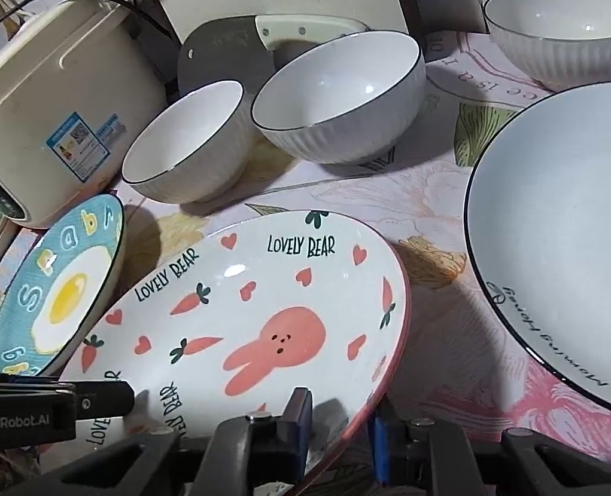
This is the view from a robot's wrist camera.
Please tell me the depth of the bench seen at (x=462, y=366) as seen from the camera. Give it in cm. 18.1 cm
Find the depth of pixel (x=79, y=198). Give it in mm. 440 mm
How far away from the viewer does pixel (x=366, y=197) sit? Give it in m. 0.270 m
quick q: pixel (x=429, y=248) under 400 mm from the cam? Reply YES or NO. YES
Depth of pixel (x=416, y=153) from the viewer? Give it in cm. 27.8 cm
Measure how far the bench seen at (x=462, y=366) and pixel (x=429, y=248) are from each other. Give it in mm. 71 mm
